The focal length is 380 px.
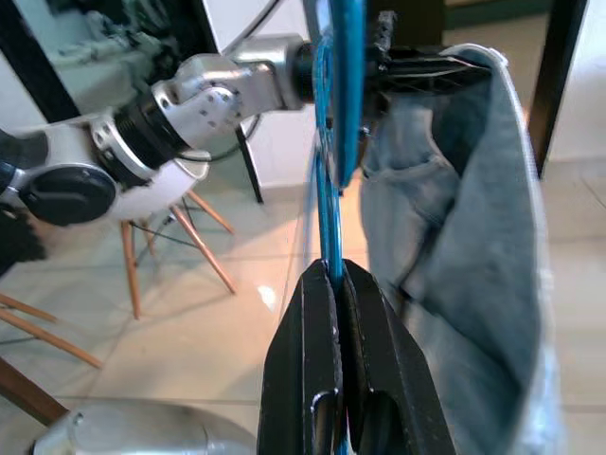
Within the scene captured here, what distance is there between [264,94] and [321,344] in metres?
0.256

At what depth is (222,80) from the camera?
28.6 cm

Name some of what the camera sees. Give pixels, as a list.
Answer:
- hanger [346, 94]
- garment [454, 237]

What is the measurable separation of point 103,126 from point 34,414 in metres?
0.903

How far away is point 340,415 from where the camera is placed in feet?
0.211

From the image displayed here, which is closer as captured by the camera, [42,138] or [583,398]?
[42,138]

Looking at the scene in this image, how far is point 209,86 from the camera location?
28.8 cm

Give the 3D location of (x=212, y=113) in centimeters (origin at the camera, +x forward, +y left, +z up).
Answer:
(29.8, 7.0, 8.4)

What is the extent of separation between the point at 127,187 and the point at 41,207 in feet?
0.217

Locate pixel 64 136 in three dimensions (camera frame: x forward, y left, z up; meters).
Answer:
(0.311, 0.193, 0.068)

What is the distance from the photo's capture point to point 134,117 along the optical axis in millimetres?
304

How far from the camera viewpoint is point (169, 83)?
11.99 inches

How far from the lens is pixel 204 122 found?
0.998 feet

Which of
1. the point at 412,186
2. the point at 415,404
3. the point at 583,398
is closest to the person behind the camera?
the point at 415,404

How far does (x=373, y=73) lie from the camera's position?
0.777 feet

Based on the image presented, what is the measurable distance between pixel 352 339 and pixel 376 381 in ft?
0.034

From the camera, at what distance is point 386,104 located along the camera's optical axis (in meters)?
0.250

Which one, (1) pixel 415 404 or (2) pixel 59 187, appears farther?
(2) pixel 59 187
